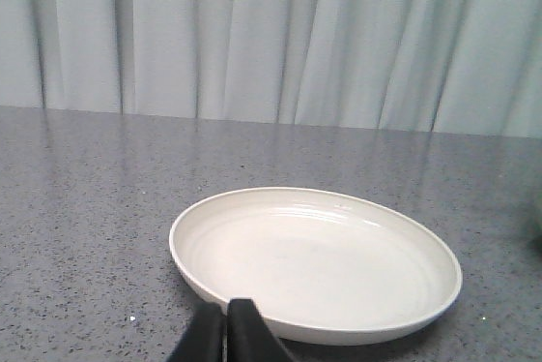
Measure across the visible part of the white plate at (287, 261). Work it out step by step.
Real size ≈ 18.3 cm
Opposite edges: (170, 245), (460, 287)
Apparent size = sqrt((460 - 170)^2 + (287 - 245)^2) = 293 px
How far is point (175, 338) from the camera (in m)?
0.279
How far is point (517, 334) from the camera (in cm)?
30.0
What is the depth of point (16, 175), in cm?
50.1
